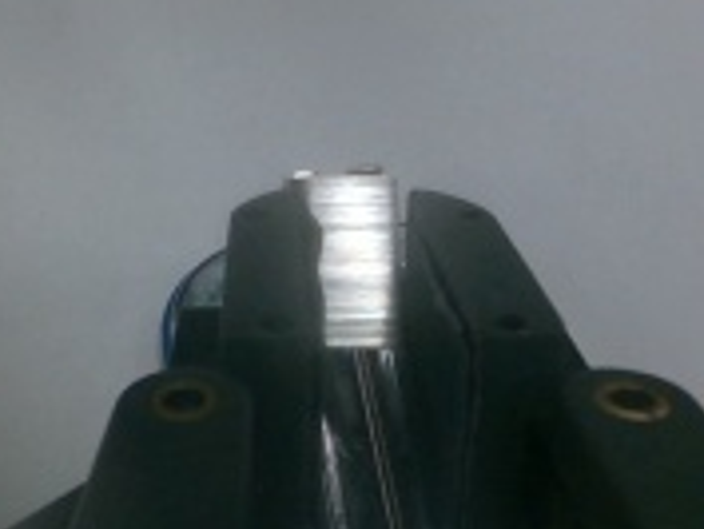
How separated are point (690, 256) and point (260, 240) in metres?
0.105

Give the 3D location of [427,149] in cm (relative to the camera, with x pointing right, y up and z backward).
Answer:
(1.5, 2.4, -17.7)

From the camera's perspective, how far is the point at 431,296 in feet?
0.287

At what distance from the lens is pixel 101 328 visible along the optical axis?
15.4cm

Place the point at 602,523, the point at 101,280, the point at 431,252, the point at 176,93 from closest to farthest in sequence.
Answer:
the point at 602,523 < the point at 431,252 < the point at 101,280 < the point at 176,93

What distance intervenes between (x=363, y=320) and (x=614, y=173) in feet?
0.320

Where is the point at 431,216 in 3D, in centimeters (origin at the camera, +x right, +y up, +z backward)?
(0.9, 0.6, -10.1)

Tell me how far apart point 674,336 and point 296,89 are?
0.288ft

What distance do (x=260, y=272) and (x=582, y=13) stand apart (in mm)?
138

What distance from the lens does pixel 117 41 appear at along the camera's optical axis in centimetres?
18.5

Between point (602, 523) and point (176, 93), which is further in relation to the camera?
point (176, 93)

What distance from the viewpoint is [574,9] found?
0.649 feet

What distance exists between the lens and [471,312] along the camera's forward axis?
0.263 feet

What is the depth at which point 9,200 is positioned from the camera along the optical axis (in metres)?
0.164

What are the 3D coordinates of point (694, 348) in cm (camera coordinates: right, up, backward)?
(6.0, -1.5, -16.0)

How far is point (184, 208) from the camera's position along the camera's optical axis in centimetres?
16.7

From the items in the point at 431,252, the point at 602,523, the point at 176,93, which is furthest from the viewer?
the point at 176,93

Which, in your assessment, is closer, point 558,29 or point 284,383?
point 284,383

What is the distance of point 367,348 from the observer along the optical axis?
0.317 feet

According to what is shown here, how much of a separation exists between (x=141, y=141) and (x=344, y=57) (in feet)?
0.157

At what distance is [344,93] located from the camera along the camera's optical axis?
0.598 ft

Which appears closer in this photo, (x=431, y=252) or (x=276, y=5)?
(x=431, y=252)
